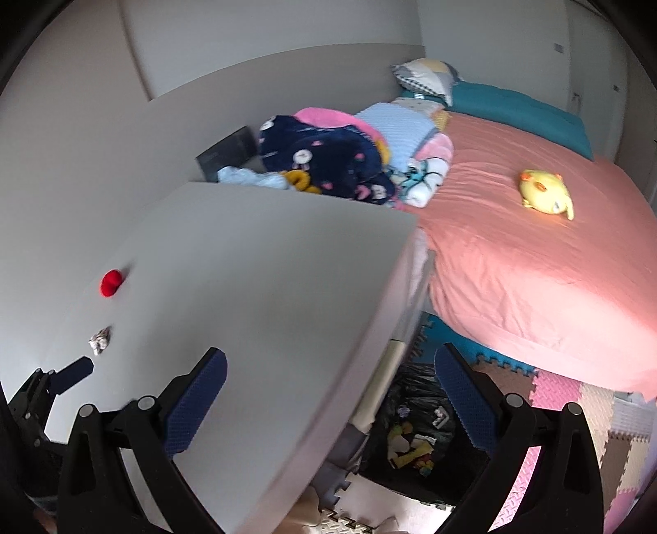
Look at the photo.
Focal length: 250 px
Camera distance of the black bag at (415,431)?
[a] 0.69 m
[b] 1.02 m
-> [a] 0.69 m
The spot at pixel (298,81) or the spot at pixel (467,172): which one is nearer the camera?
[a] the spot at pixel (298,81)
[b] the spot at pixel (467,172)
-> [a] the spot at pixel (298,81)
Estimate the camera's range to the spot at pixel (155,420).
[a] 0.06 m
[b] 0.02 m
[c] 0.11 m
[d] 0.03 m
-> [a] 0.06 m
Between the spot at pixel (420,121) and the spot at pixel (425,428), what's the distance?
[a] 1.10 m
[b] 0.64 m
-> [a] 1.10 m
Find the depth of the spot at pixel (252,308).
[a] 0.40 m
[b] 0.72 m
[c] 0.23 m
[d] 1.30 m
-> [c] 0.23 m
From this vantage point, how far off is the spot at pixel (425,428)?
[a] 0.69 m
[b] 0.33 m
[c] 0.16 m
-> [a] 0.69 m
